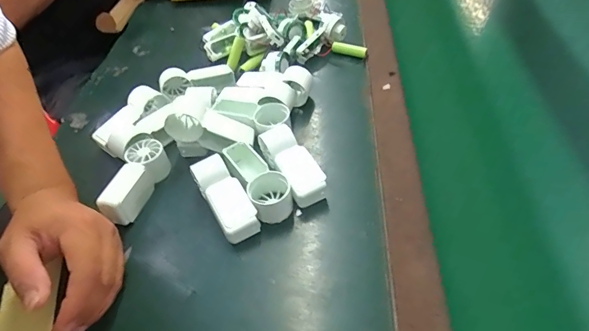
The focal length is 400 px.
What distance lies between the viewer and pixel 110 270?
323 millimetres

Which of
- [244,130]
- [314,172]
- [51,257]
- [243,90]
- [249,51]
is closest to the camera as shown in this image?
[51,257]

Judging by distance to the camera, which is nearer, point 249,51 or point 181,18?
point 249,51

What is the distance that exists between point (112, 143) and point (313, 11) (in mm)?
360

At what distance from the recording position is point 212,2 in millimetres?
709

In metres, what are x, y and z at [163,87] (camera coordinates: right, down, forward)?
(-0.166, -0.098, 0.501)

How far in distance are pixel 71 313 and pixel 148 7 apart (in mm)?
589

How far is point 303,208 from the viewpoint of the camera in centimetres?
38.4

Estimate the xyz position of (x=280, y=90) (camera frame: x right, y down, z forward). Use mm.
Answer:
(-17, -89, 469)

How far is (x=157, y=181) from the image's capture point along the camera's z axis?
43.1cm

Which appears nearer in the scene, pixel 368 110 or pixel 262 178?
pixel 262 178

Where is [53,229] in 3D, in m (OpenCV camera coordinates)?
(-0.187, 0.049, 0.308)

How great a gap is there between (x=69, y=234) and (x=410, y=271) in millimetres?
278

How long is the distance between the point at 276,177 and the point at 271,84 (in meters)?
0.142

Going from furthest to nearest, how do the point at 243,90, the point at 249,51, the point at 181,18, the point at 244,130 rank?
the point at 181,18, the point at 249,51, the point at 243,90, the point at 244,130

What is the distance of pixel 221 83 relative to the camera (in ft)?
1.676

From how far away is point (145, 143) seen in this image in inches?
16.75

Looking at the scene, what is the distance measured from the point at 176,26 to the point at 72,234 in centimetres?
46.6

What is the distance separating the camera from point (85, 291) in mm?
300

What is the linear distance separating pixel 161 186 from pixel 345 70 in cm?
28.4

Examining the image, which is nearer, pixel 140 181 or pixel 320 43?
pixel 140 181

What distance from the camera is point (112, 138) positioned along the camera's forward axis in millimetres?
428

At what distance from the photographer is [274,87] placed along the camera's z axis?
468 millimetres
